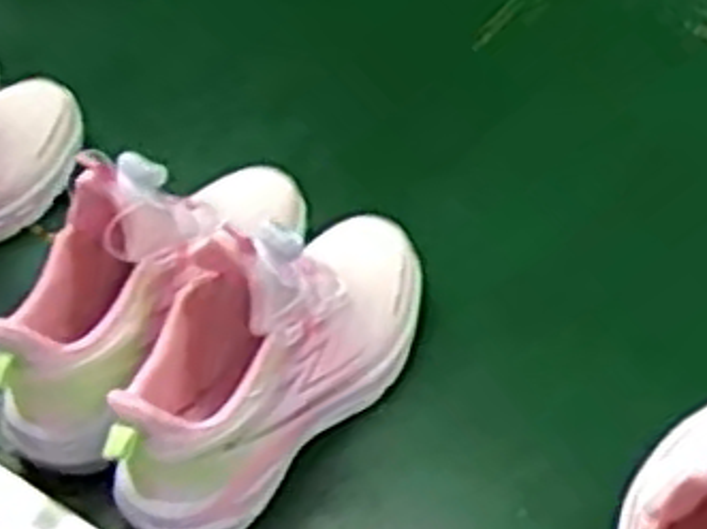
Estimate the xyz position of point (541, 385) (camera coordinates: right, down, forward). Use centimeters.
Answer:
(10.9, 7.0, 72.7)

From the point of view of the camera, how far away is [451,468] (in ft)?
2.324

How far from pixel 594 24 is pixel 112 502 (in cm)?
55.1

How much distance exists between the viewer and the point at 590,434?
2.297ft

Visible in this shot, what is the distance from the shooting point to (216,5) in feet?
3.808

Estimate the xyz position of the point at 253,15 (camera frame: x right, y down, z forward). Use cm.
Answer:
(-9.2, -22.6, 115.6)

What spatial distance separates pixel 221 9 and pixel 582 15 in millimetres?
344

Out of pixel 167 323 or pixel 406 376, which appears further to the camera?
pixel 406 376

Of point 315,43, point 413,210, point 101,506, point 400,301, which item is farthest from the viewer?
point 315,43

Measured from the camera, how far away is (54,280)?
727mm

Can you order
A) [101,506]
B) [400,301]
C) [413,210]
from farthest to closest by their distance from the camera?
[413,210] → [400,301] → [101,506]

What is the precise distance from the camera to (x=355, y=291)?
0.750 metres

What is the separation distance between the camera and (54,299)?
2.405ft

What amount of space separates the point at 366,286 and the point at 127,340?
14.9 centimetres

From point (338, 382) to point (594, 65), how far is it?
395mm

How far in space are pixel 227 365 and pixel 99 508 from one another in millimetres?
107

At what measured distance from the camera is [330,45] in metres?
1.172

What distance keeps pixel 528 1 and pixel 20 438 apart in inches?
21.74

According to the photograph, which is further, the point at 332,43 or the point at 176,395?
the point at 332,43

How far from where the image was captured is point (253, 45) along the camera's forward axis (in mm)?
1176

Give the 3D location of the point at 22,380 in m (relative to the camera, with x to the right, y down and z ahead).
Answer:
(-0.178, 0.063, 0.671)

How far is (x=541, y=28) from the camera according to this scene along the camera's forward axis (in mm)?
1002
